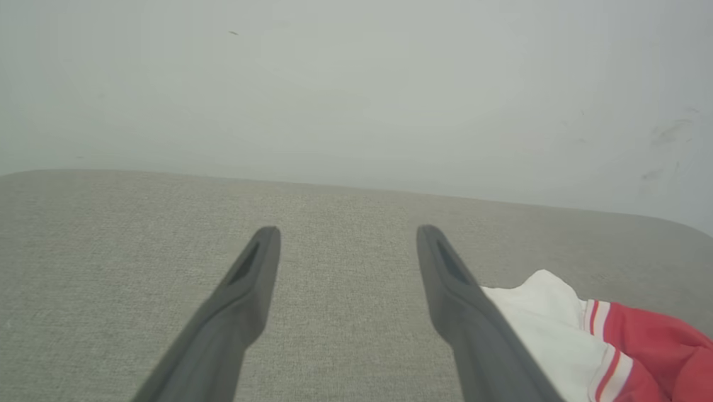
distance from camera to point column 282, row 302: 28 centimetres
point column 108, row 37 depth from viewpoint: 50 centimetres
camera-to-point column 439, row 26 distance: 54 centimetres
